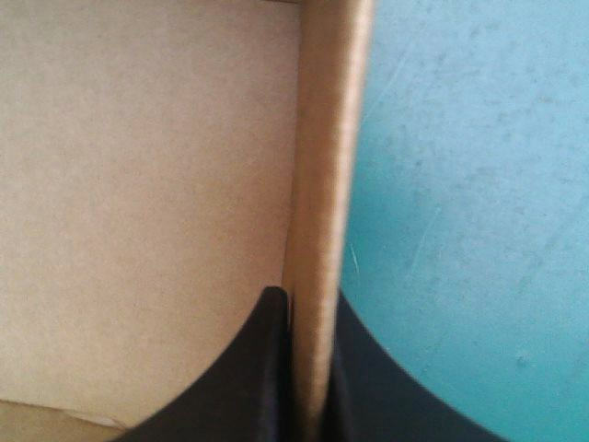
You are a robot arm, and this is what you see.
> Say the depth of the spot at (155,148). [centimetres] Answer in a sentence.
The spot at (155,148) appears at a camera distance of 17.1 centimetres.
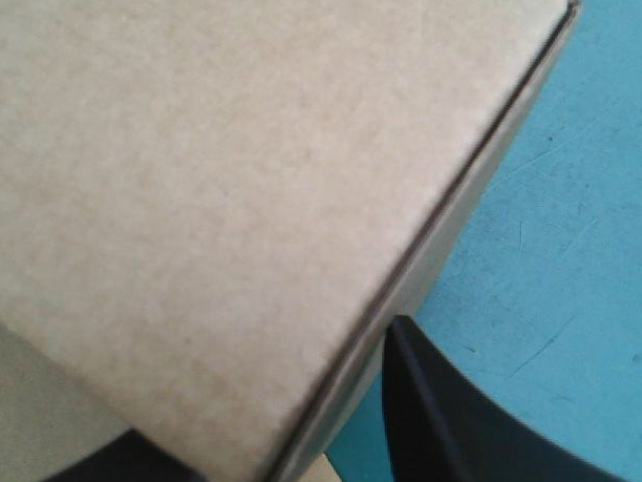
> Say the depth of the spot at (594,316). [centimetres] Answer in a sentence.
The spot at (594,316) appears at a camera distance of 25.1 centimetres.
